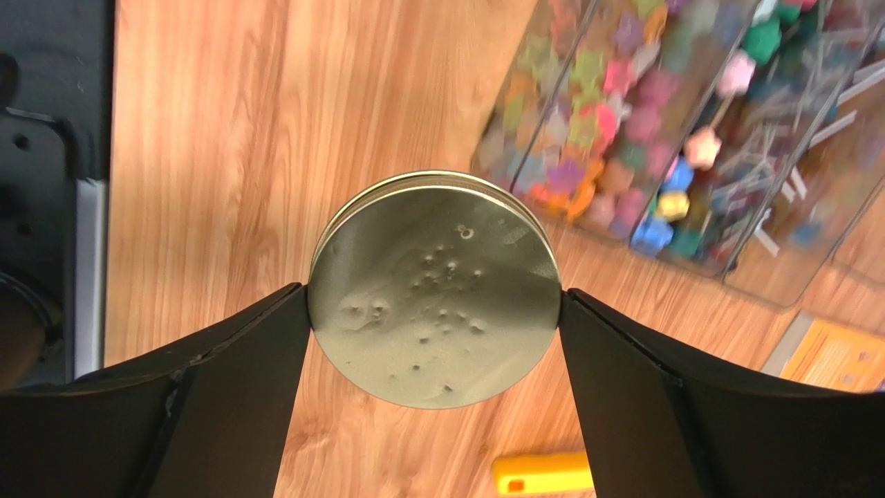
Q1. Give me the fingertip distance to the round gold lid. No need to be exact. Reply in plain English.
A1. The round gold lid is 13 mm away.

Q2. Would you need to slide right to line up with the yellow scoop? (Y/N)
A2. Y

